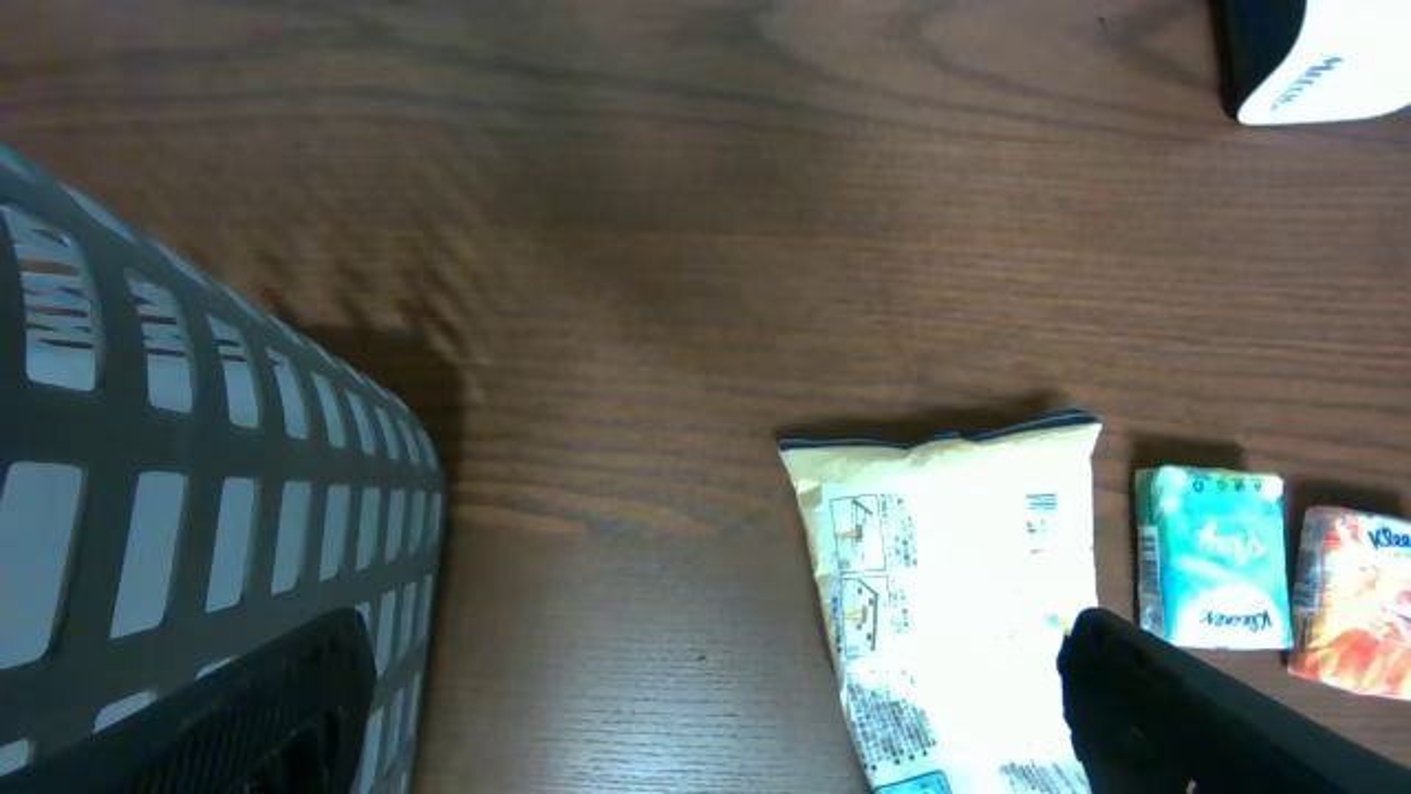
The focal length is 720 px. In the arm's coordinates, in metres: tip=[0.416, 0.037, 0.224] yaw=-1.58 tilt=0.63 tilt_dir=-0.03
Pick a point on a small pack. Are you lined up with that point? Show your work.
Small pack: pixel (1354, 548)
Going straight down, the gripper lands at: (698, 560)
Gap right in the image ≈ 0.272 m
Gap up in the image ≈ 0.008 m
Image right, in the arm's axes = (cos(yaw), sin(yaw)) = (cos(-1.58), sin(-1.58)) = (-0.009, -1.000)
Image up, in the arm's axes = (-sin(yaw), cos(yaw)) = (1.000, -0.009)
Move = gap right × image right + gap up × image up = 0.272 × (-0.009, -1.000) + 0.008 × (1.000, -0.009) = (0.006, -0.272) m
Target = tip + move = (0.416, 0.037) + (0.006, -0.272) = (0.422, -0.235) m
Distance to move = √(0.006² + (-0.272)²) = 0.272 m
Lined up (within 0.02 m)? 0.272 ≥ 0.02, so no
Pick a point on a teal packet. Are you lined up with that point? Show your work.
Teal packet: pixel (1213, 574)
Going straight down, the gripper lands at: (698, 560)
Gap right in the image ≈ 0.212 m
Gap up in the image ≈ -0.003 m
Image right, in the arm's axes = (cos(yaw), sin(yaw)) = (cos(-1.58), sin(-1.58)) = (-0.009, -1.000)
Image up, in the arm's axes = (-sin(yaw), cos(yaw)) = (1.000, -0.009)
Move = gap right × image right + gap up × image up = 0.212 × (-0.009, -1.000) + (-0.003) × (1.000, -0.009) = (-0.005, -0.212) m
Target = tip + move = (0.416, 0.037) + (-0.005, -0.212) = (0.411, -0.175) m
Distance to move = √((-0.005)² + (-0.212)²) = 0.212 m
Lined up (within 0.02 m)? 0.212 ≥ 0.02, so no
